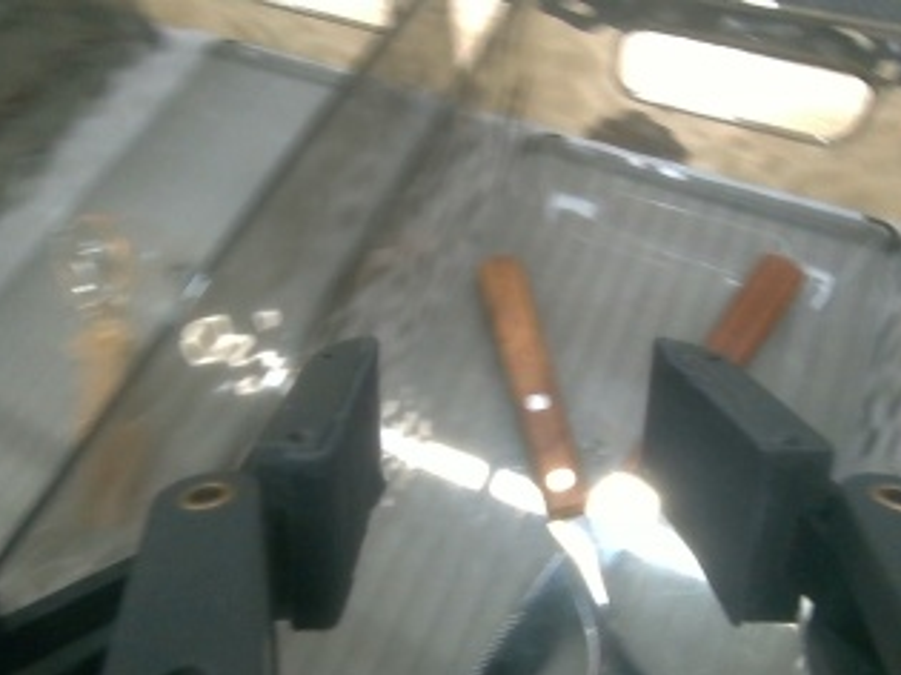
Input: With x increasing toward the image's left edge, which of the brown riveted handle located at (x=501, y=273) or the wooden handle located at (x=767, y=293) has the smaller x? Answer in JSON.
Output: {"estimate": "the wooden handle"}
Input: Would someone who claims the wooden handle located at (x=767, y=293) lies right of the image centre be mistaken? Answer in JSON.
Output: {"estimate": "no"}
